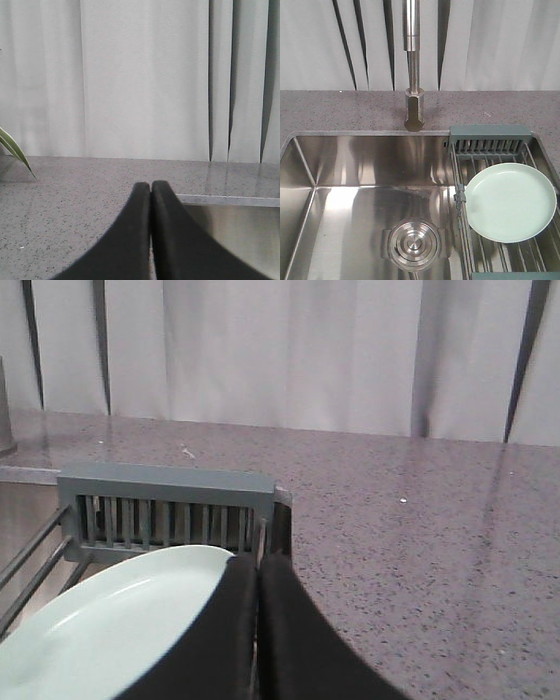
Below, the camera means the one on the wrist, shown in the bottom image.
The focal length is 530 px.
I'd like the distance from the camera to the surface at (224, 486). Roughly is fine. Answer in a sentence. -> Judging by eye, the surface at (224, 486) is 418 millimeters from the camera.
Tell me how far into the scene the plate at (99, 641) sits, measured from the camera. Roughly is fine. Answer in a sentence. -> The distance between the lens and the plate at (99, 641) is 351 millimeters.
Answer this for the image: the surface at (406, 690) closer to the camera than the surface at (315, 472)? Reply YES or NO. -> YES.
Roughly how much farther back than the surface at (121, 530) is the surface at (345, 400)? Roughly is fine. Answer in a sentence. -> Depth-wise, the surface at (345, 400) exceeds the surface at (121, 530) by 135 millimeters.
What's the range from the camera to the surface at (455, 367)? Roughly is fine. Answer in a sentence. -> The distance between the lens and the surface at (455, 367) is 550 millimeters.
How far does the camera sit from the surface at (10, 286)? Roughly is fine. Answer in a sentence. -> Along the camera's viewing axis, the surface at (10, 286) is 546 millimeters out.
